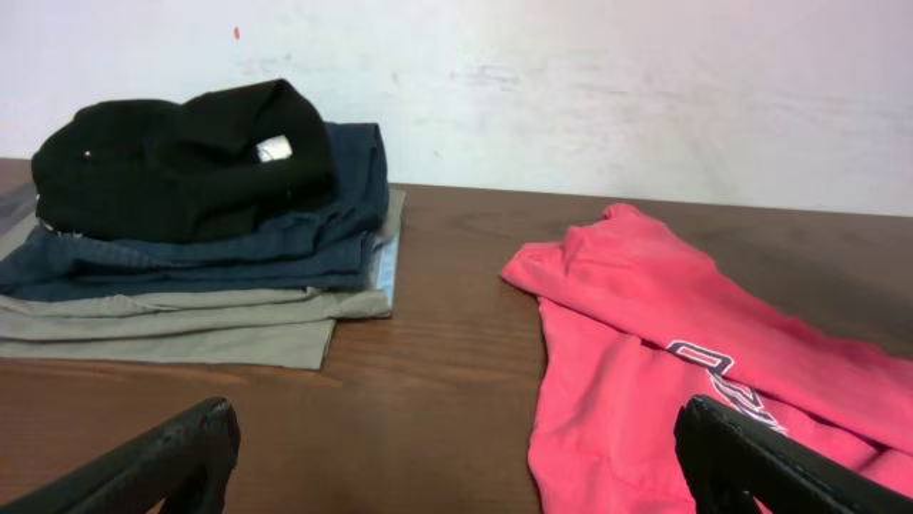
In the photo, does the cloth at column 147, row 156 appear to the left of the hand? Yes
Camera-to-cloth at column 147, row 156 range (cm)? Approximately 37.6 centimeters
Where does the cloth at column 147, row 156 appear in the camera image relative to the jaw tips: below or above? Above
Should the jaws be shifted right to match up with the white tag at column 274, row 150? No
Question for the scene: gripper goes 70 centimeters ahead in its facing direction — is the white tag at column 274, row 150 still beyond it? No
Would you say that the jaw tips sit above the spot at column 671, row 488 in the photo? Yes
